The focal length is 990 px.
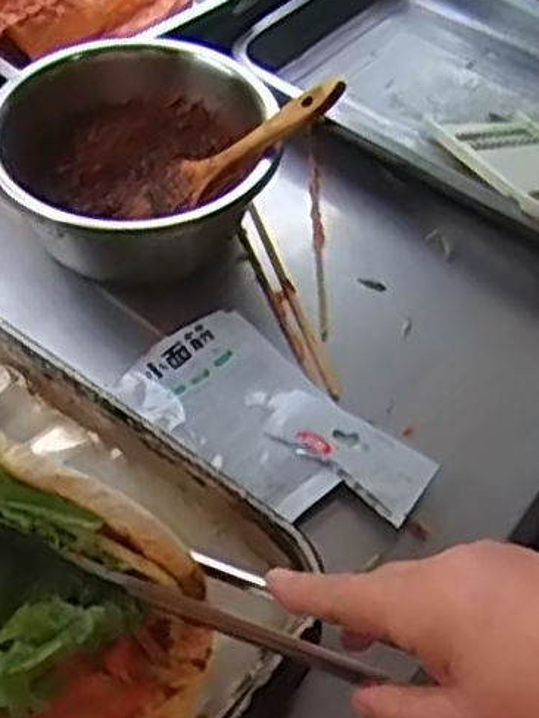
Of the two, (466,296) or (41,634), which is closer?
(41,634)

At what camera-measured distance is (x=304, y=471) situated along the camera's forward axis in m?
0.581

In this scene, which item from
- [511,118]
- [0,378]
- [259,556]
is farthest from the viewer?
[511,118]

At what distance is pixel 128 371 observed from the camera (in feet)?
2.066

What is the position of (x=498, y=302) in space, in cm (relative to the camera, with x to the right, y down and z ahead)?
(16.3, -4.1, 72.1)

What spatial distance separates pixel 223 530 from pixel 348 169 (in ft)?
1.179

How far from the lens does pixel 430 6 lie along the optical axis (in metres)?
0.904

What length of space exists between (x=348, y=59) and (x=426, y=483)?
0.432m

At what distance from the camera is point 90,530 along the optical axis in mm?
414

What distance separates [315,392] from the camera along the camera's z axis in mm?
620

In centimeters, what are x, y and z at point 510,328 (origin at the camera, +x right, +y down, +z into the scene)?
(17.1, -2.2, 72.0)

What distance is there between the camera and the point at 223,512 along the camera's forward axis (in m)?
0.504

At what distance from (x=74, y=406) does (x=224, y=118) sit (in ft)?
0.903

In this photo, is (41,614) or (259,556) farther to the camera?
(259,556)

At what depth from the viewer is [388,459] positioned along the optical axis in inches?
23.28

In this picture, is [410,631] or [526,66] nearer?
[410,631]

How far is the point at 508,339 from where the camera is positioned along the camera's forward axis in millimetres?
717

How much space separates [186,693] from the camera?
1.459ft

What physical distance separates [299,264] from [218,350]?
0.114 meters

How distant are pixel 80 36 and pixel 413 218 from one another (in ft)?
0.994

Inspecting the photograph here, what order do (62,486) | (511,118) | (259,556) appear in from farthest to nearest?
(511,118)
(259,556)
(62,486)

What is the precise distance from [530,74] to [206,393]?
1.506 ft

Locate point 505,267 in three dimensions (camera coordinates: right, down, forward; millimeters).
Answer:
(171, -67, 733)
